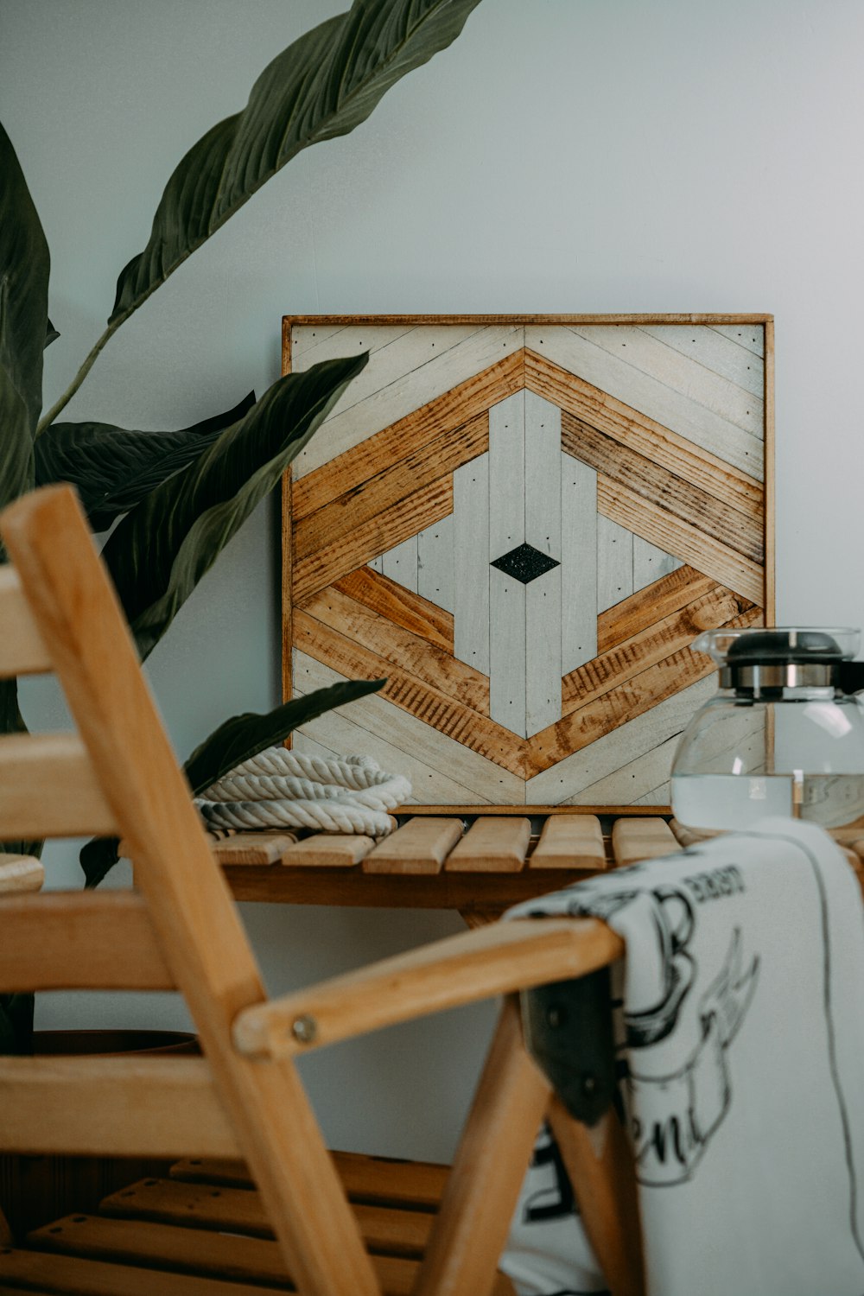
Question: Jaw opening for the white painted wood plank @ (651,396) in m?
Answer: 0.03

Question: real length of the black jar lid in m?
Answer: 0.08

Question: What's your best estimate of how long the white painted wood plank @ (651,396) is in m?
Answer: 0.25

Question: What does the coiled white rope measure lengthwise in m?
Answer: 0.17

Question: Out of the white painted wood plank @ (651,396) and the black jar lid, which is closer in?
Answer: black jar lid

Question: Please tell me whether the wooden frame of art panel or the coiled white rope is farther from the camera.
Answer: wooden frame of art panel

